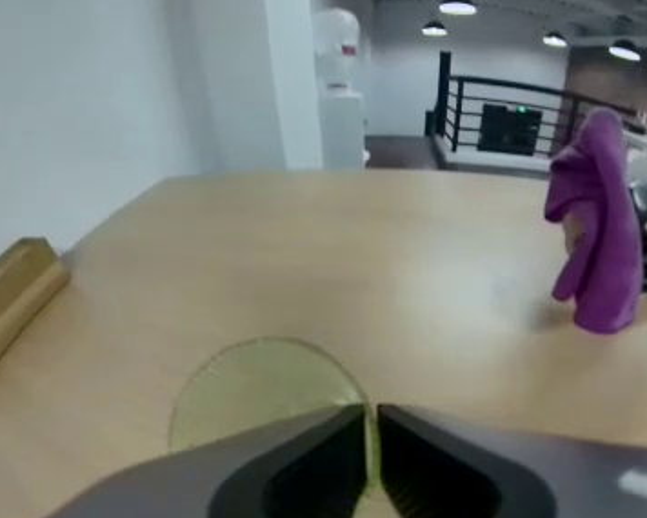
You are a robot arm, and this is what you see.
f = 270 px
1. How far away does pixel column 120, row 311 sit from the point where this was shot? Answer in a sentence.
From the lens, pixel column 120, row 311 is about 11.1 inches away.
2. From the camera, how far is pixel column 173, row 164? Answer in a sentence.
Measured from the camera, pixel column 173, row 164 is 29.2 inches away.
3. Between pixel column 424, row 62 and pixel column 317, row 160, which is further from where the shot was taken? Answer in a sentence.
Of the pair pixel column 317, row 160 and pixel column 424, row 62, the one farther out is pixel column 424, row 62.
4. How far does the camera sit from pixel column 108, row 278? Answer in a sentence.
Along the camera's viewing axis, pixel column 108, row 278 is 13.2 inches out.
